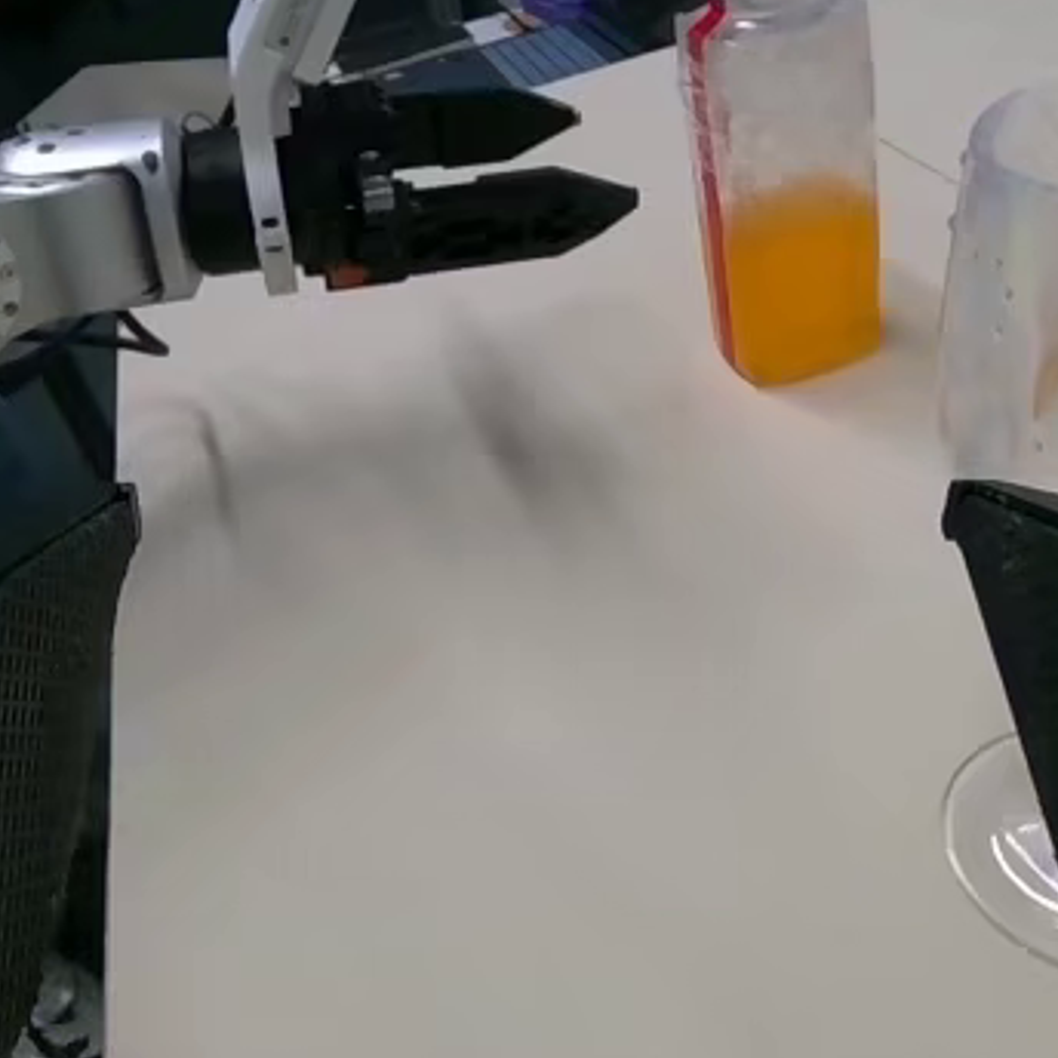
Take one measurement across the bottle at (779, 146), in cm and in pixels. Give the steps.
Physical span ≈ 6.0 cm
Endpoints: (697, 156), (875, 136)
Span in the image = √((875 - 697)² + (156 - 136)²) = 179 px
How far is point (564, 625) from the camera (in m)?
0.356
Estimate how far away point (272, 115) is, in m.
0.359
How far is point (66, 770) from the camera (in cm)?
8.3
